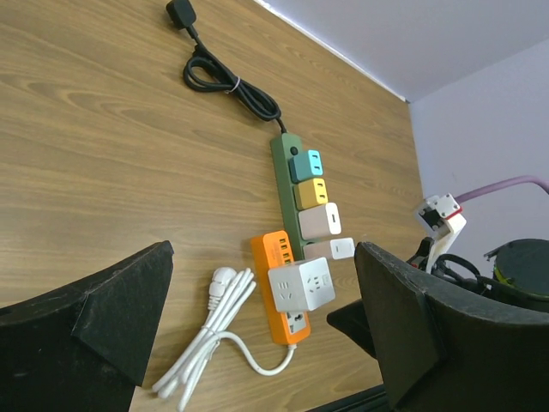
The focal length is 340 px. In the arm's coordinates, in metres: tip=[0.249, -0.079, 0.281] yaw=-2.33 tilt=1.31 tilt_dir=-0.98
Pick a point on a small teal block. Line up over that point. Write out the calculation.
Small teal block: pixel (305, 165)
Spot straight below the gripper: (101, 294)
Offset right in the picture ≈ 0.237 m
Offset up in the picture ≈ 0.199 m
Picture right, in the arm's axes = (cos(yaw), sin(yaw)) = (cos(-2.33), sin(-2.33)) = (-0.688, -0.725)
Picture up, in the arm's axes = (-sin(yaw), cos(yaw)) = (0.725, -0.688)
Move = offset right × picture right + offset up × picture up = 0.237 × (-0.688, -0.725) + 0.199 × (0.725, -0.688) = (-0.019, -0.309) m
Goal = tip + move = (0.249, -0.079) + (-0.019, -0.309) = (0.230, -0.388) m
Distance to move = √((-0.019)² + (-0.309)²) = 0.310 m
Already lined up (within 0.02 m)? 0.310 ≥ 0.02, so no
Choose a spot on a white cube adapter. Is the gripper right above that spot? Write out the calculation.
White cube adapter: pixel (334, 249)
Spot straight below the gripper: (101, 294)
Offset right in the picture ≈ 0.276 m
Offset up in the picture ≈ 0.073 m
Picture right, in the arm's axes = (cos(yaw), sin(yaw)) = (cos(-2.33), sin(-2.33)) = (-0.688, -0.725)
Picture up, in the arm's axes = (-sin(yaw), cos(yaw)) = (0.725, -0.688)
Move = offset right × picture right + offset up × picture up = 0.276 × (-0.688, -0.725) + 0.073 × (0.725, -0.688) = (-0.137, -0.250) m
Goal = tip + move = (0.249, -0.079) + (-0.137, -0.250) = (0.112, -0.329) m
Distance to move = √((-0.137)² + (-0.250)²) = 0.285 m
Lined up (within 0.02 m)? 0.285 ≥ 0.02, so no
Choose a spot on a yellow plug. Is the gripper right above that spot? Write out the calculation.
Yellow plug: pixel (310, 193)
Spot straight below the gripper: (101, 294)
Offset right in the picture ≈ 0.247 m
Offset up in the picture ≈ 0.157 m
Picture right, in the arm's axes = (cos(yaw), sin(yaw)) = (cos(-2.33), sin(-2.33)) = (-0.688, -0.725)
Picture up, in the arm's axes = (-sin(yaw), cos(yaw)) = (0.725, -0.688)
Move = offset right × picture right + offset up × picture up = 0.247 × (-0.688, -0.725) + 0.157 × (0.725, -0.688) = (-0.056, -0.287) m
Goal = tip + move = (0.249, -0.079) + (-0.056, -0.287) = (0.193, -0.366) m
Distance to move = √((-0.056)² + (-0.287)²) = 0.292 m
Lined up (within 0.02 m)? 0.292 ≥ 0.02, so no
